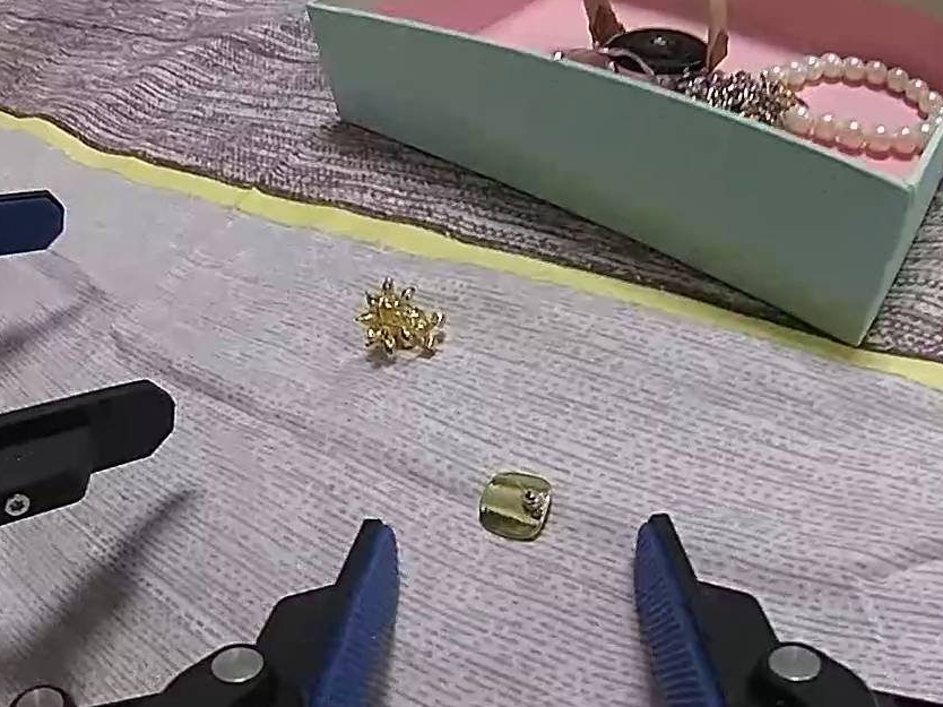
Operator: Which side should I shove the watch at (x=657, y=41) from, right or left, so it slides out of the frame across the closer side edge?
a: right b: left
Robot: b
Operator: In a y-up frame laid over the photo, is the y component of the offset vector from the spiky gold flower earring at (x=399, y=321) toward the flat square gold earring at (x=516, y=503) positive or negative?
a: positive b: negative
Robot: b
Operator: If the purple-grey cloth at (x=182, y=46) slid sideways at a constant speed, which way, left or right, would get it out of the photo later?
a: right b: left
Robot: a
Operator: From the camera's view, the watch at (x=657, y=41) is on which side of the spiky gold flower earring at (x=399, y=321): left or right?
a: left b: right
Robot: b
